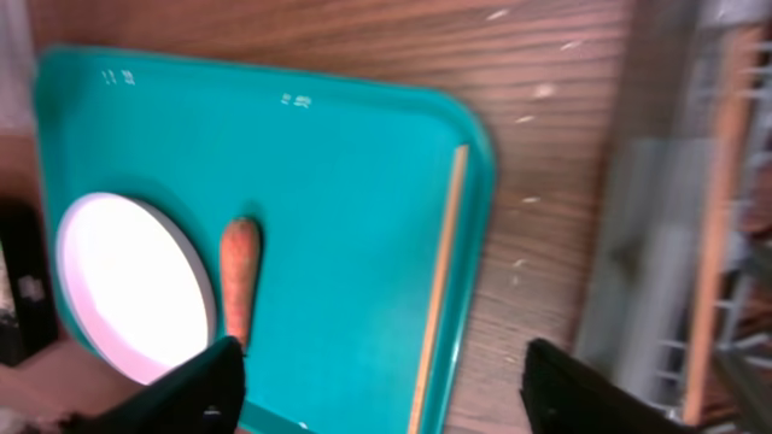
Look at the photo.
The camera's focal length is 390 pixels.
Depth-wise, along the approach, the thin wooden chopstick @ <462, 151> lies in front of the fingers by 6 inches.
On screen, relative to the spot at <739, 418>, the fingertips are higher.
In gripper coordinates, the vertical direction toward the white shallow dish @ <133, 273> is down.
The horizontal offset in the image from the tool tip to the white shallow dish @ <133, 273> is 10 inches left.
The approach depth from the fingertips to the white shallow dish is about 10 inches.
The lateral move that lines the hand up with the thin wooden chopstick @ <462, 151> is 2 inches right.
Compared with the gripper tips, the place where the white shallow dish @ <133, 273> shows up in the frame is higher.
